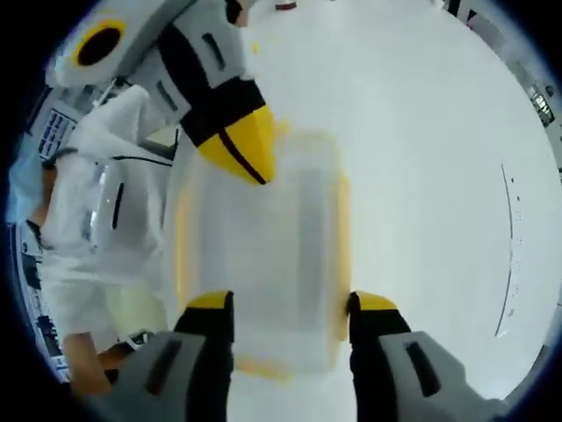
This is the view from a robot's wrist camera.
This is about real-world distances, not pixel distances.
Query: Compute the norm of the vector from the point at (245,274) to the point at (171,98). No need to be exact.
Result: 7 inches.
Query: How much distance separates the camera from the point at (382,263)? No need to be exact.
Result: 7 inches.
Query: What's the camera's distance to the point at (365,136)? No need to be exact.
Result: 8 inches.
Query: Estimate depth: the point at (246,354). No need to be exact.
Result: 7 inches.
